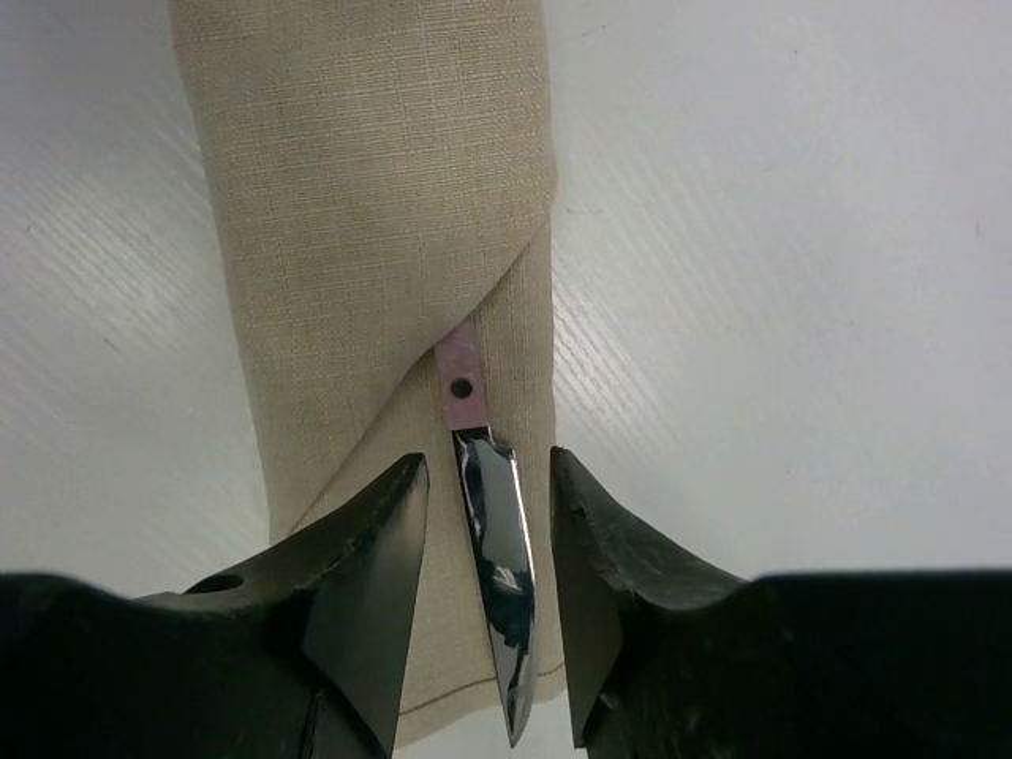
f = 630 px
1. Confirm or deny: the knife at (494,554) is wider than 3.9 cm. Return a boolean.
false
2. What's the depth to the case at (380,237)?
about 15.8 cm
3. Checking: how far is the case at (380,237) from the knife at (494,554)?
about 10.2 cm
